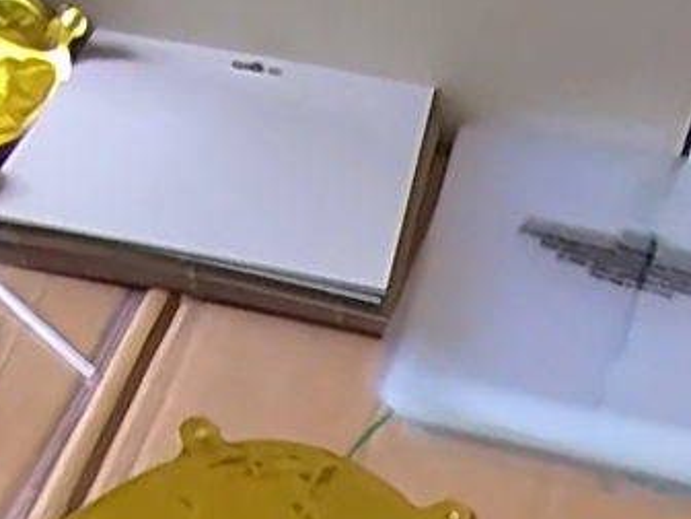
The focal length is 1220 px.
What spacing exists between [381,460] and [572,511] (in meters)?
0.080

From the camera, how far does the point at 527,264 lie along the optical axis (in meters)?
0.599

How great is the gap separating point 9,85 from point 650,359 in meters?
0.366

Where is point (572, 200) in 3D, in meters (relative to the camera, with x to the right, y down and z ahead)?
(0.118, -0.031, 0.638)

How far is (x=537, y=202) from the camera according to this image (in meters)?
0.633

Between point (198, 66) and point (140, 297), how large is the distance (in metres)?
0.162

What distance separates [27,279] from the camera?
1.897 ft

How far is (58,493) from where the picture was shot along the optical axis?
1.590 ft

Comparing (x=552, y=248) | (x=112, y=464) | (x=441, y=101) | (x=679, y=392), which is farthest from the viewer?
(x=441, y=101)

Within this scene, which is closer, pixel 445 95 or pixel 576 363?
pixel 576 363

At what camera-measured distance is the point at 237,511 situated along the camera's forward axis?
0.485 meters

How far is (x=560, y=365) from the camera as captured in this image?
55.4 centimetres

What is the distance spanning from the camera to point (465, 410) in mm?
534

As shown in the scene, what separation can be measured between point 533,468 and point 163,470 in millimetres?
153

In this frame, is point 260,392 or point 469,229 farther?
point 469,229

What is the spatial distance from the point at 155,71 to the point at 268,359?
0.198 metres

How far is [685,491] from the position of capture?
51.5 centimetres

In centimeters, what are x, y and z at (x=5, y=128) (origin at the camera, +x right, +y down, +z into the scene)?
(-18.3, -7.0, 64.9)

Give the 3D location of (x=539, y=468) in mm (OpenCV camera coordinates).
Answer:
(81, 87, 518)

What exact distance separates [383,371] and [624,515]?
117 millimetres

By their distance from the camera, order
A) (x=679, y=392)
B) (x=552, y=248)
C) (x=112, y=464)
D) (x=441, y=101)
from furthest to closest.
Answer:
1. (x=441, y=101)
2. (x=552, y=248)
3. (x=679, y=392)
4. (x=112, y=464)

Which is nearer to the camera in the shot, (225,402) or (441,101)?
(225,402)

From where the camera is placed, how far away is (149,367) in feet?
1.768
